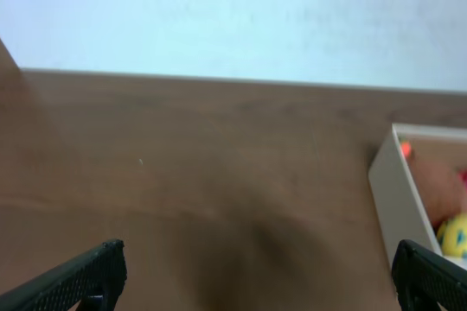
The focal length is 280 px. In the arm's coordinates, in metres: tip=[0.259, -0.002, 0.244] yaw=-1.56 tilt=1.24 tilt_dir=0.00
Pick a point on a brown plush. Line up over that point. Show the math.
Brown plush: pixel (444, 193)
Going straight down, the gripper lands: below the picture
Error right in the picture ~ 0.223 m
Error up in the picture ~ 0.153 m
Picture right, in the arm's axes = (cos(yaw), sin(yaw)) = (cos(-1.56), sin(-1.56)) = (0.011, -1.000)
Picture up, in the arm's axes = (-sin(yaw), cos(yaw)) = (1.000, 0.011)
Move = error right * picture right + error up * picture up = 0.223 * (0.011, -1.000) + 0.153 * (1.000, 0.011) = (0.155, -0.221) m
New position = tip + move = (0.259, -0.002) + (0.155, -0.221) = (0.414, -0.223) m
Distance to move = sqrt(0.155**2 + (-0.221)**2) = 0.270 m
Lined up before the move (within 0.02 m)? 0.270 >= 0.02, so no
